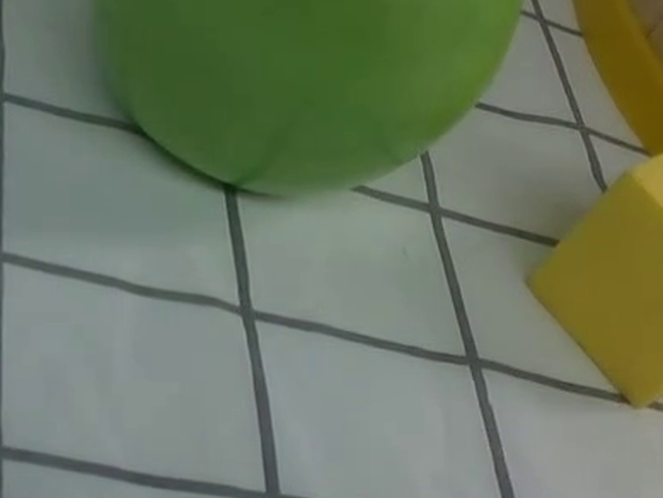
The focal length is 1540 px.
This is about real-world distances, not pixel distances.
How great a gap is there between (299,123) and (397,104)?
1.7 cm

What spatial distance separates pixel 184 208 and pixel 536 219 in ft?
0.284

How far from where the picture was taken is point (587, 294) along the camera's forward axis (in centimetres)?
30.7

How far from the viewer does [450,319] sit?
11.63 inches

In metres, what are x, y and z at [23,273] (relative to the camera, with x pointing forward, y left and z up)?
(0.247, 0.050, -0.004)

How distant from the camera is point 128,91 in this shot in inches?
10.81

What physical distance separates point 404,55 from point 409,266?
5.5cm

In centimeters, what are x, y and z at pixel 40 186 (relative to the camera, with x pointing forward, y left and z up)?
(26.3, 5.0, 1.1)

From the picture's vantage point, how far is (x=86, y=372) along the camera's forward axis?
0.790ft

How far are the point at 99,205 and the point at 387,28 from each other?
0.192 feet

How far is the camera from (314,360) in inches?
10.61

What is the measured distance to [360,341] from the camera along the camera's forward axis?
0.279 meters

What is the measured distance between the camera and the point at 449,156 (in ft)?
1.082

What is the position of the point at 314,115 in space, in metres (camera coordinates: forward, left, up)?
(0.263, 0.003, 0.023)

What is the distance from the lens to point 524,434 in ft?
0.933

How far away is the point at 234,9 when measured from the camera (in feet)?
0.822
